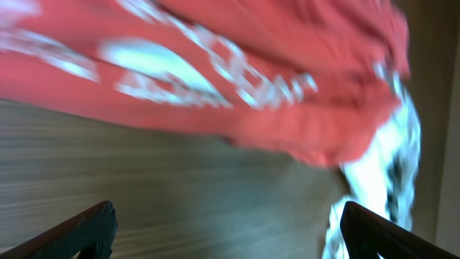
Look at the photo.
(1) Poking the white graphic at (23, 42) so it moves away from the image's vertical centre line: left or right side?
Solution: right
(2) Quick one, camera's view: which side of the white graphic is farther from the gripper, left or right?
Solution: left
